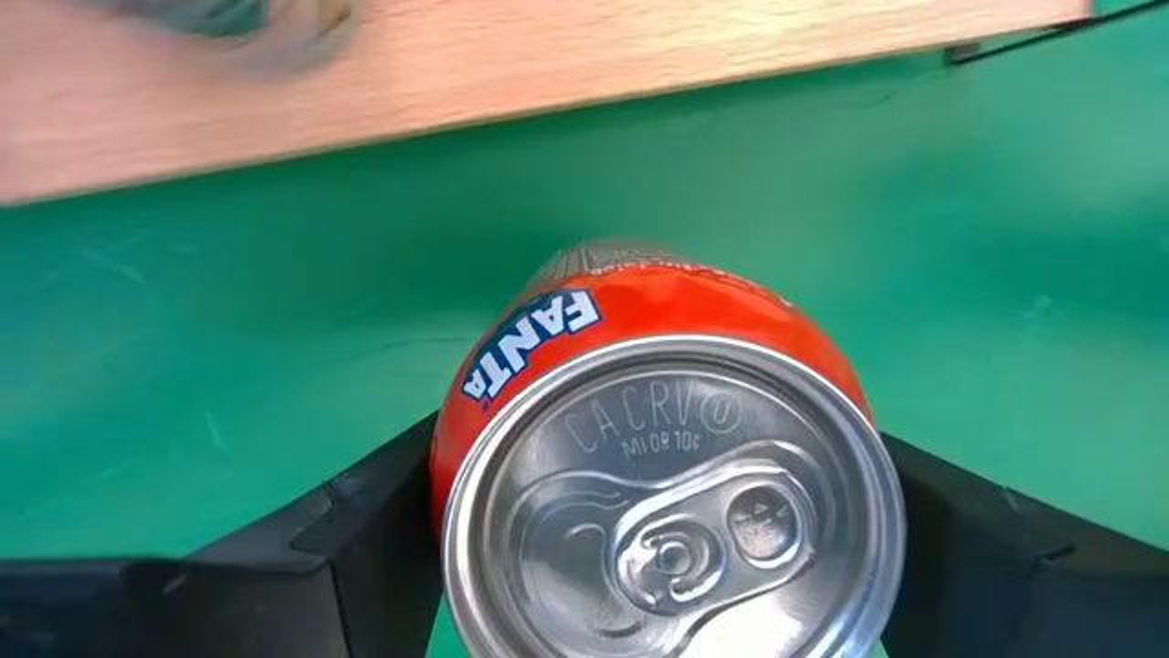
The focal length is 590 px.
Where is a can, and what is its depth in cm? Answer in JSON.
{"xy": [671, 510], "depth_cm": 6.8}
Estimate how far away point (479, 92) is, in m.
0.15
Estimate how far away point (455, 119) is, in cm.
15.4
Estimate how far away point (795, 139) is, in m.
0.21
